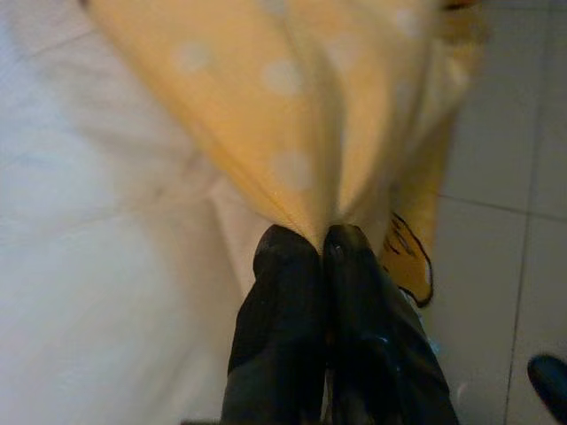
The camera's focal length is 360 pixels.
Query: 40 mm: is the point at column 344, row 88 farther than that from the camera? Write 1 for yes and 0 for no.
Result: 1
Query: Calculate the distance from the point at column 344, row 88 to the point at column 59, row 367.
Result: 150 mm.
Query: The point at column 58, row 337 to the point at column 128, row 400, how far?
Result: 38 mm.
Query: Please report the distance between the lens and the point at column 59, row 367.
Result: 144 mm.
Query: How far away does the point at column 114, row 230 sit from the point where this was shot?
Result: 160 mm.
